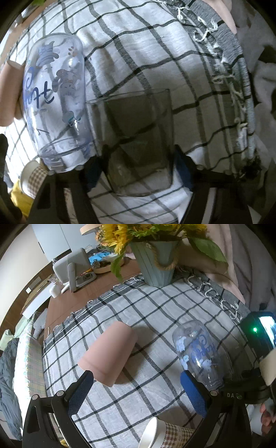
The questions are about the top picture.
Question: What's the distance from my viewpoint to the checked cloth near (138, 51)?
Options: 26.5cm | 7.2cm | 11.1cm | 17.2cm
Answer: 11.1cm

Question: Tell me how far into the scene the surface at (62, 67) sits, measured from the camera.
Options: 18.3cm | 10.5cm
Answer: 10.5cm

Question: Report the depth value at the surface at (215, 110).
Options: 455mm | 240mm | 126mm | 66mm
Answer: 126mm

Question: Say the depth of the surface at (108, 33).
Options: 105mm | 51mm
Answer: 105mm

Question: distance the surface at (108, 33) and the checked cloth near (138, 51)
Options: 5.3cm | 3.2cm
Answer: 5.3cm

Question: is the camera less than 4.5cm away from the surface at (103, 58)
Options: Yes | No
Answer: No

